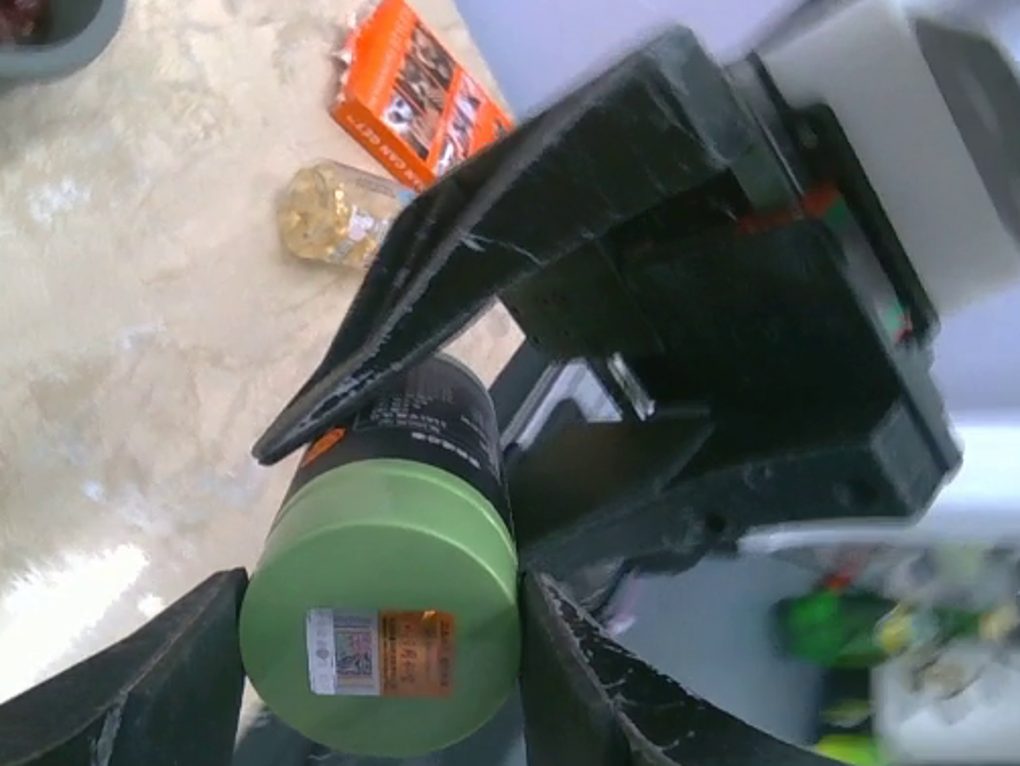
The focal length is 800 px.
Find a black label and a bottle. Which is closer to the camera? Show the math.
Black label: pixel (433, 419), depth: about 17.3 cm
Bottle: pixel (338, 208), depth: about 39.4 cm
Depths: 17.3 < 39.4
Closer: black label
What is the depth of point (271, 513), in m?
0.387
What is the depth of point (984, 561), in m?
0.664
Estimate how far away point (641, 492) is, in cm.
17.2
